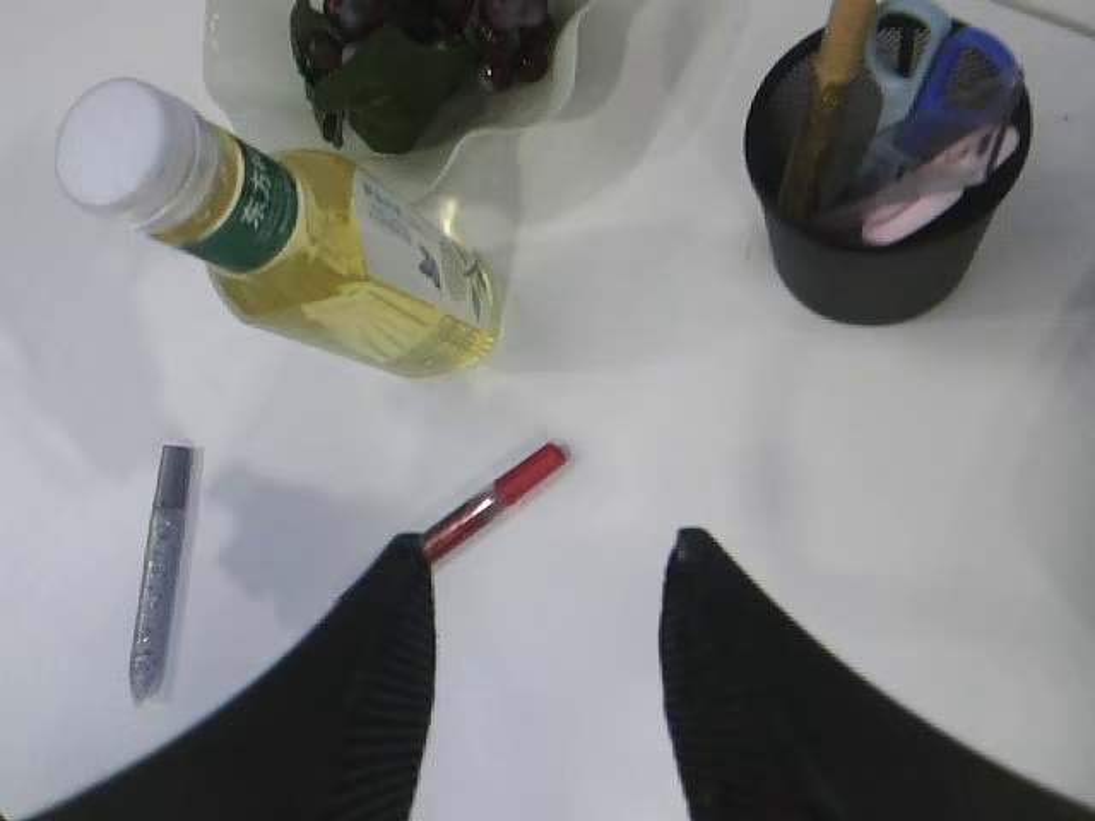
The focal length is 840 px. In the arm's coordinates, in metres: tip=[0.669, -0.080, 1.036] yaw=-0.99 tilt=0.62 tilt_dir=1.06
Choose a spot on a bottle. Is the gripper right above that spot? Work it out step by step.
Bottle: at (291, 238)
Going straight down, the gripper lands at: (718, 501)
Error right in the image: about -0.121 m
Error up in the image: about 0.090 m
Image right, in the arm's axes = (cos(yaw), sin(yaw)) = (cos(-0.99), sin(-0.99)) = (0.549, -0.836)
Image up, in the arm's axes = (-sin(yaw), cos(yaw)) = (0.836, 0.549)
Move = error right * image right + error up * image up = -0.121 * (0.549, -0.836) + 0.090 * (0.836, 0.549) = (0.009, 0.151) m
New position = tip + move = (0.669, -0.080) + (0.009, 0.151) = (0.678, 0.071) m
Distance to move = sqrt(0.009^2 + 0.151^2) = 0.151 m
Lined up (within 0.02 m)? 0.151 >= 0.02, so no
